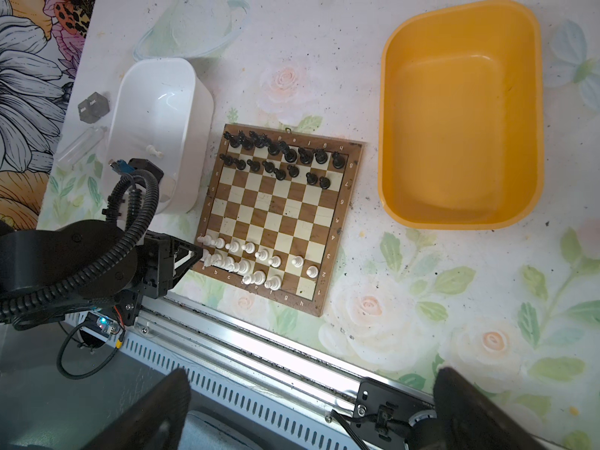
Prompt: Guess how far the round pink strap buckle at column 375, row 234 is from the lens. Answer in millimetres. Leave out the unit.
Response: Round pink strap buckle not visible

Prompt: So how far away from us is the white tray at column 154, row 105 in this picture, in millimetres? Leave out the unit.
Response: 519

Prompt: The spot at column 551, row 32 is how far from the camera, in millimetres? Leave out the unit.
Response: 319

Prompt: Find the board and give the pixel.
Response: column 282, row 210

